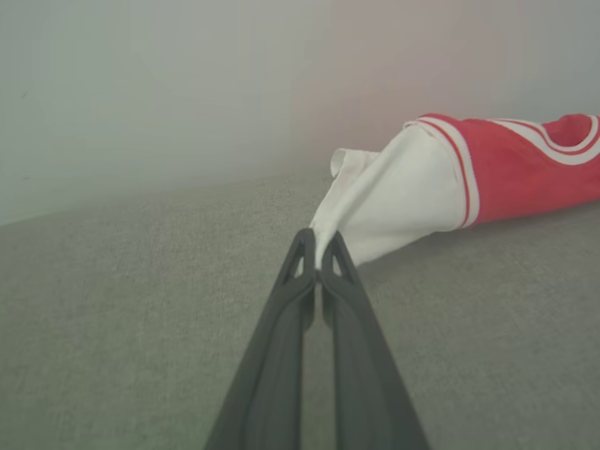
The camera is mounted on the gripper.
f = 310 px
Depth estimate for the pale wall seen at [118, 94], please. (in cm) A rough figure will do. 39 centimetres
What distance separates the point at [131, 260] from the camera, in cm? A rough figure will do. 23 centimetres
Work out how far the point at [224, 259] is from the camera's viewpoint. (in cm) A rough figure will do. 22 centimetres
